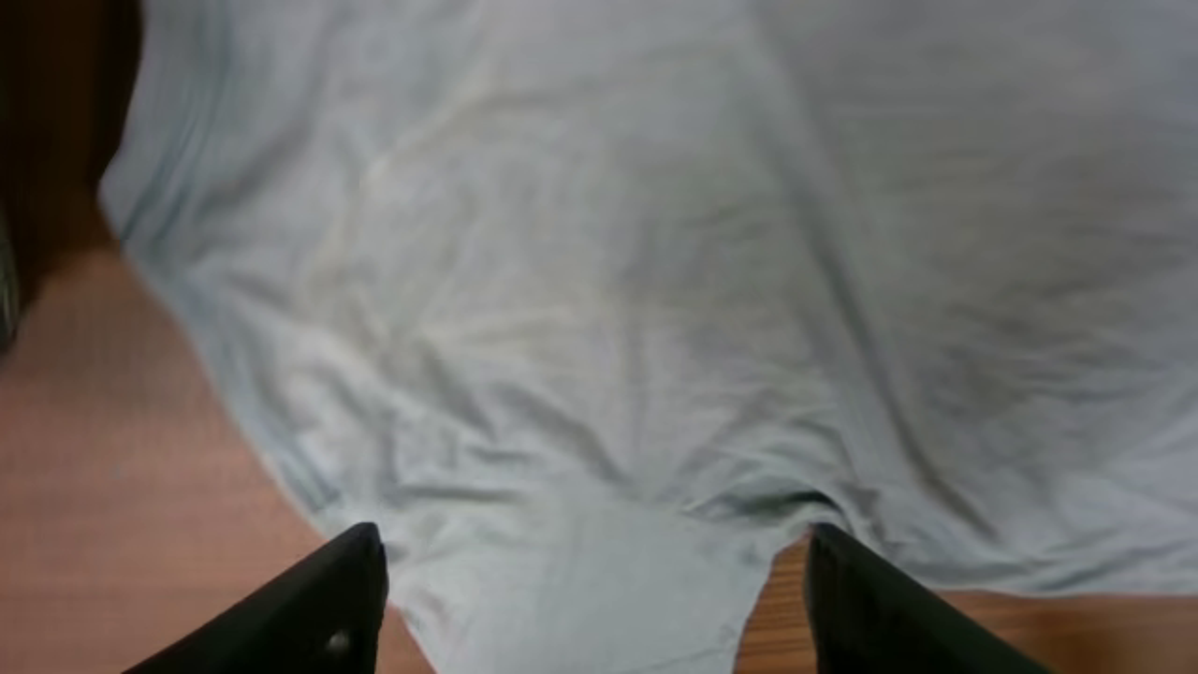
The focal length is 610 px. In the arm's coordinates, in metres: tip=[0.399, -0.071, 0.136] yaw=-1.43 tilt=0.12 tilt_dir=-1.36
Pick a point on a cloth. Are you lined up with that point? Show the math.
Cloth: at (650, 279)
Where the gripper would land: (552, 258)
Gap right in the image ≈ 0.038 m
Gap up in the image ≈ -0.009 m
Image right, in the arm's axes = (cos(yaw), sin(yaw)) = (cos(-1.43), sin(-1.43)) = (0.140, -0.990)
Image up, in the arm's axes = (-sin(yaw), cos(yaw)) = (0.990, 0.140)
Move = gap right × image right + gap up × image up = 0.038 × (0.140, -0.990) + (-0.009) × (0.990, 0.140) = (-0.004, -0.039) m
New position = tip + move = (0.399, -0.071) + (-0.004, -0.039) = (0.395, -0.110) m
Distance to move = √((-0.004)² + (-0.039)²) = 0.039 m
Lined up (within 0.02 m)? 0.039 ≥ 0.02, so no
